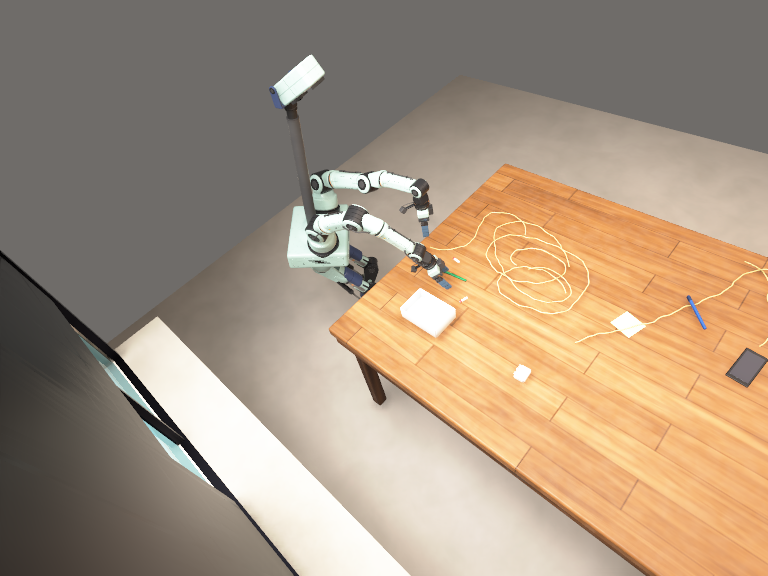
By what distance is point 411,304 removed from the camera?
209.8cm

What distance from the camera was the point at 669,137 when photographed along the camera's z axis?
3683mm

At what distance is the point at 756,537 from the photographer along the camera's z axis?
1.37 meters

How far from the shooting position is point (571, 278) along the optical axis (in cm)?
206.5

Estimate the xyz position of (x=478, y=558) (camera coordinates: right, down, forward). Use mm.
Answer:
(424, 1212, 2103)

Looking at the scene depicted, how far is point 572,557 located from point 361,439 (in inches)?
44.27

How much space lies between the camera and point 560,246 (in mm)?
2191

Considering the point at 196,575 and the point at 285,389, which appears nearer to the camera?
the point at 196,575

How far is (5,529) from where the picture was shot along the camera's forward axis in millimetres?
379

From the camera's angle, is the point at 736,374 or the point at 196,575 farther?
the point at 736,374

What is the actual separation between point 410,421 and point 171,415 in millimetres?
1274

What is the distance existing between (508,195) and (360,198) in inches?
64.25

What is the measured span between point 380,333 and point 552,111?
313.9cm

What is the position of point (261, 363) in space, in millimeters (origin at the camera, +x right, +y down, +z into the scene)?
(-775, 478, 2970)

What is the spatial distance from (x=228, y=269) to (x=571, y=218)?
2464 millimetres

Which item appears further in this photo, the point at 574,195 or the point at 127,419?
the point at 574,195

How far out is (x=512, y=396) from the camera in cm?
176.7

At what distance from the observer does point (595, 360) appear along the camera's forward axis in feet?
5.92

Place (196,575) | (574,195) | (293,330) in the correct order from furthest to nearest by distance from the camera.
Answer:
(293,330)
(574,195)
(196,575)

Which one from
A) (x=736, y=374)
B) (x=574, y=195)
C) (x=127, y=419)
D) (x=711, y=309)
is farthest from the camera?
(x=574, y=195)

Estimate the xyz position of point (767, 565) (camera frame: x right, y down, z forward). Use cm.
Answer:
(108.4, 78.5, 132.7)

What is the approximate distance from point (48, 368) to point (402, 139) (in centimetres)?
379.5

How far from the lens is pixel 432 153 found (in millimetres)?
4066
